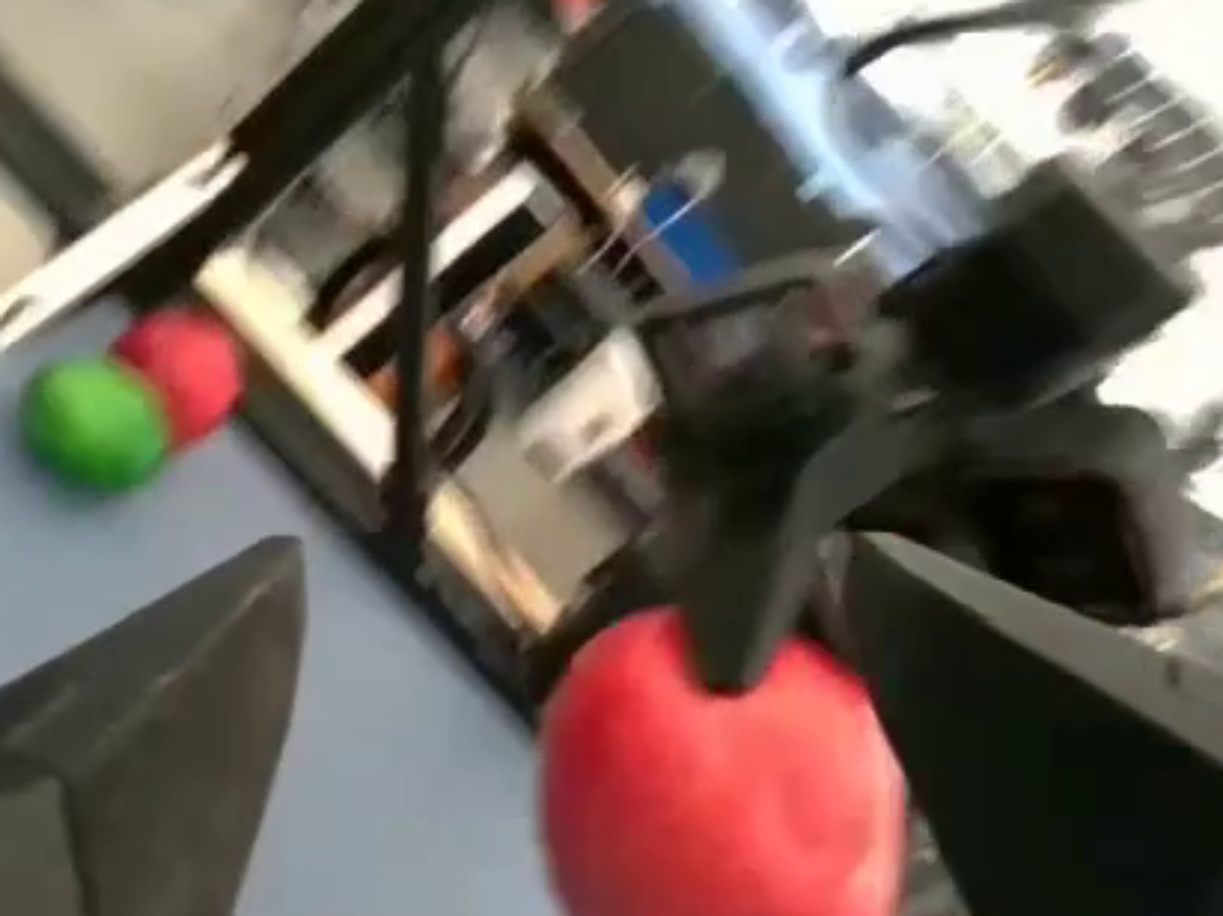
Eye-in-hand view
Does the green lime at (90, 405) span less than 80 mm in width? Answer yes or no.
Yes.
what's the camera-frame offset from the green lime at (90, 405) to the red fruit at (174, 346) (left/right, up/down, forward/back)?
13 mm right; 28 mm up; 66 mm forward.
